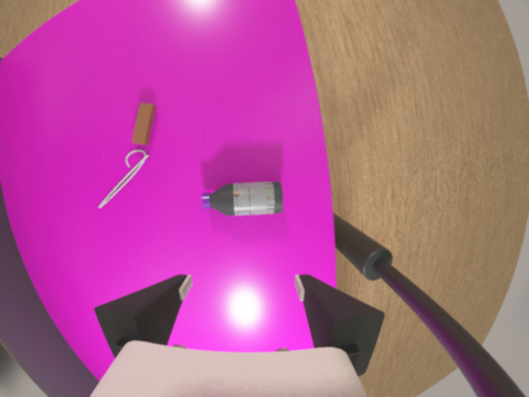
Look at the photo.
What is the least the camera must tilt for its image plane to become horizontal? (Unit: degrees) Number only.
13
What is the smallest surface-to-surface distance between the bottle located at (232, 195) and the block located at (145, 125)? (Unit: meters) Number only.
0.147
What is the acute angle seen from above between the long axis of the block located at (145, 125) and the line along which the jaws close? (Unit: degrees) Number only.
77
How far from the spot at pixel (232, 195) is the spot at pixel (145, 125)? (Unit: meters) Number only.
0.213
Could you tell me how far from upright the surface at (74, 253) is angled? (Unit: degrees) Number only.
90
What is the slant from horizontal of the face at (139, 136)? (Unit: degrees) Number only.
0
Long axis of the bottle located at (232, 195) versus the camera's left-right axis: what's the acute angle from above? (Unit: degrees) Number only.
1
